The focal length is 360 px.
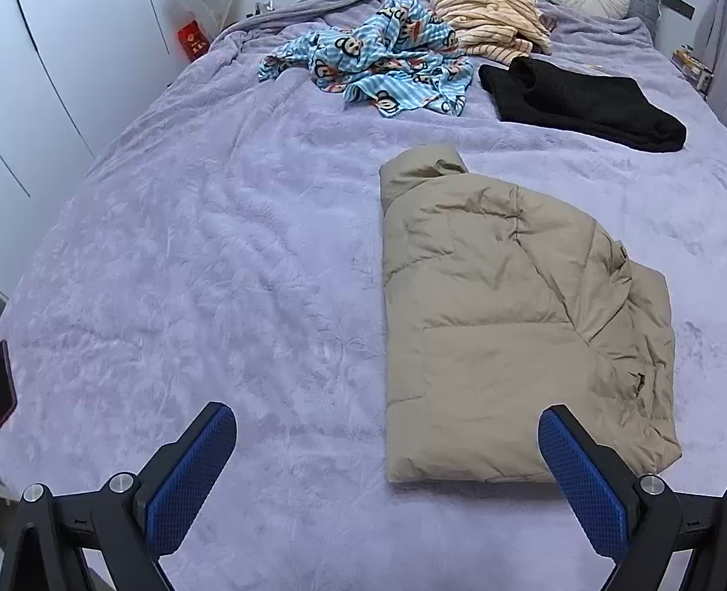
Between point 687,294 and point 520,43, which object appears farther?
point 520,43

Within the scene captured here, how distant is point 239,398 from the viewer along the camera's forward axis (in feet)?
1.159

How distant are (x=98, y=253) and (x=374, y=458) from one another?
525 mm

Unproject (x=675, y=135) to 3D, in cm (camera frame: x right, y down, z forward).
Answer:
(67.6, -36.0, 52.3)

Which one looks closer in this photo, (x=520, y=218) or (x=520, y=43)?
(x=520, y=218)

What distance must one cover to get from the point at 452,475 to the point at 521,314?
13.8cm

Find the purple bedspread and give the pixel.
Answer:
(204,264)

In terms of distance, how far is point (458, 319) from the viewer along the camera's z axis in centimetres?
28.6

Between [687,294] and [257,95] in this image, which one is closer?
[687,294]

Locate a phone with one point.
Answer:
(0, 382)

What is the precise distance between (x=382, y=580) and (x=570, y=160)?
64.3 centimetres

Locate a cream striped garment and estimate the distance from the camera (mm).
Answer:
(491, 10), 729 mm

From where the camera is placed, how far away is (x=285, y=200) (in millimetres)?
507

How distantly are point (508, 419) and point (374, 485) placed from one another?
141 mm

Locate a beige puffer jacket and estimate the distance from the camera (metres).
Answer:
[505, 323], 0.276 metres

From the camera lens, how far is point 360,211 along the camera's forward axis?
48.1cm

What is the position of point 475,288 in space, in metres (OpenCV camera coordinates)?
(0.093, -0.006, 0.295)

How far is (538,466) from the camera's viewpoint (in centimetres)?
22.6

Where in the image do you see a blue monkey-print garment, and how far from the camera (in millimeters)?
(381, 57), 628 millimeters

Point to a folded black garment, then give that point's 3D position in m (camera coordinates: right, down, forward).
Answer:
(582, 102), at (0.446, -0.405, 0.581)

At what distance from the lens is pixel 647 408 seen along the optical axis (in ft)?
0.807

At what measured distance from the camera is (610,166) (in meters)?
0.510

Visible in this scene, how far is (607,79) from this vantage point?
0.640m
